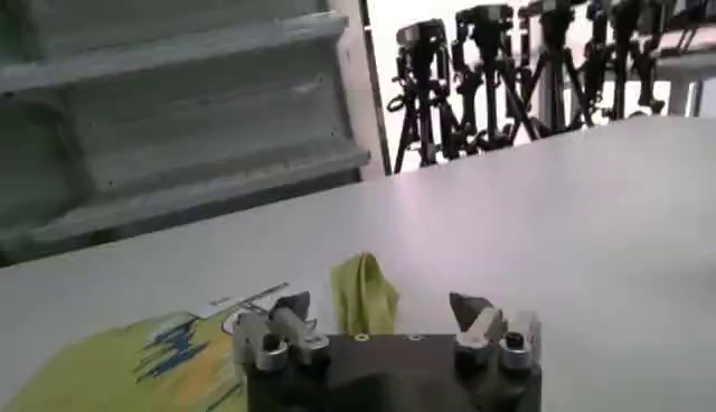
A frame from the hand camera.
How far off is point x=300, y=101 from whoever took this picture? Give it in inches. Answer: I'd estimate 51.5in.
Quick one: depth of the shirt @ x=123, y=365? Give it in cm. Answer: It's about 26.7cm away.
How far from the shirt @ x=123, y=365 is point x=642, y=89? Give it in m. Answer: That's roughly 1.723m.
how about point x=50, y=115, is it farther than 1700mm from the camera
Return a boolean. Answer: False
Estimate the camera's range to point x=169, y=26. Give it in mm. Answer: It's 1185mm away.
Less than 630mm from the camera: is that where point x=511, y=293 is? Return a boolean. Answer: True
